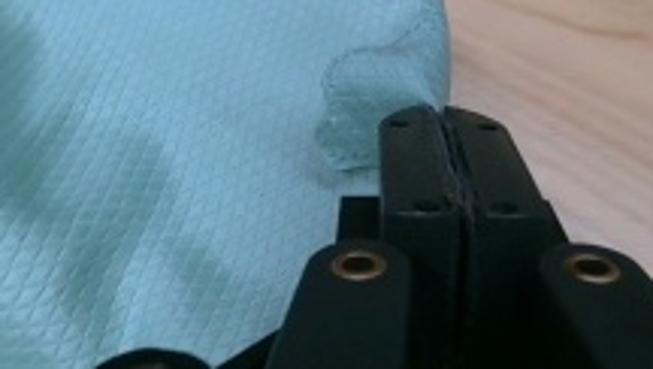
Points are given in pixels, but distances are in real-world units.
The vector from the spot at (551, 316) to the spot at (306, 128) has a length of 2.6 inches.
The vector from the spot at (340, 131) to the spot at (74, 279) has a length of 1.9 inches.
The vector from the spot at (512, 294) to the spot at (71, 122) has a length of 3.6 inches.
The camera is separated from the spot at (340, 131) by 4.6 inches.
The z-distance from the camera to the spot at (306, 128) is 4.8 inches.
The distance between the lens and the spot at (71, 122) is 5.1 inches.
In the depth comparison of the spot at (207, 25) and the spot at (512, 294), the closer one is the spot at (512, 294).
